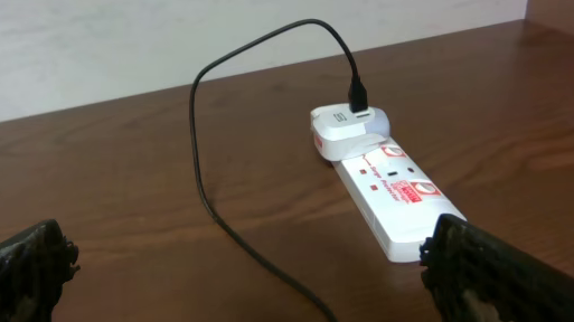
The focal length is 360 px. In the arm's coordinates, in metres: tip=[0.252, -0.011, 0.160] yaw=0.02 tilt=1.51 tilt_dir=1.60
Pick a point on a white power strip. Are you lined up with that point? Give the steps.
White power strip: at (395, 189)
Where the gripper would land if it went straight down: below the picture
Error right in the picture: about 0.103 m
Error up in the picture: about 0.170 m
Picture right, in the arm's axes = (cos(yaw), sin(yaw)) = (cos(0.02), sin(0.02)) = (1.000, 0.020)
Picture up, in the arm's axes = (-sin(yaw), cos(yaw)) = (-0.020, 1.000)
Move = error right * picture right + error up * picture up = 0.103 * (1.000, 0.020) + 0.170 * (-0.020, 1.000) = (0.100, 0.172) m
New position = tip + move = (0.252, -0.011) + (0.100, 0.172) = (0.352, 0.161) m
Distance to move = sqrt(0.100^2 + 0.172^2) = 0.199 m
Lined up (within 0.02 m)? 0.199 >= 0.02, so no
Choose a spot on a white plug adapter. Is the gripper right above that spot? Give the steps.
White plug adapter: at (347, 128)
Where the gripper would land if it went straight down: below the picture
Error right in the picture: about 0.079 m
Error up in the picture: about 0.224 m
Picture right, in the arm's axes = (cos(yaw), sin(yaw)) = (cos(0.02), sin(0.02)) = (1.000, 0.020)
Picture up, in the arm's axes = (-sin(yaw), cos(yaw)) = (-0.020, 1.000)
Move = error right * picture right + error up * picture up = 0.079 * (1.000, 0.020) + 0.224 * (-0.020, 1.000) = (0.075, 0.226) m
New position = tip + move = (0.252, -0.011) + (0.075, 0.226) = (0.327, 0.215) m
Distance to move = sqrt(0.075^2 + 0.226^2) = 0.238 m
Lined up (within 0.02 m)? 0.238 >= 0.02, so no
